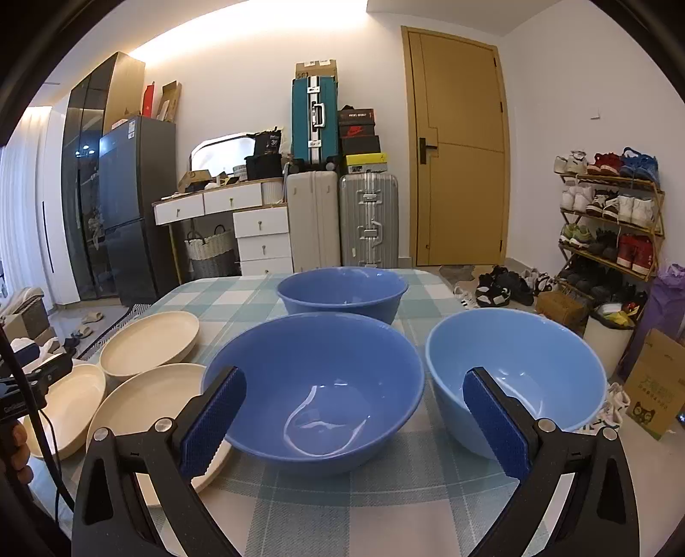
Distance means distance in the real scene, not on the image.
How far is the spot at (353,199) from the spot at (494,429)? Answer: About 5.4 ft
How far is the spot at (498,270) from the spot at (443,256)? Answer: About 2.0 ft
How far is the spot at (478,201) from the spot at (189,293)? Answer: About 7.9 ft
Would you say the spot at (494,429) is behind the spot at (353,199), depth-wise, from the camera's view? Answer: No
From where this photo was taken, how far away is the spot at (498,270)? Answer: About 6.3 ft
So how far away from us is the spot at (256,385) in this picture? Answer: About 0.8 ft
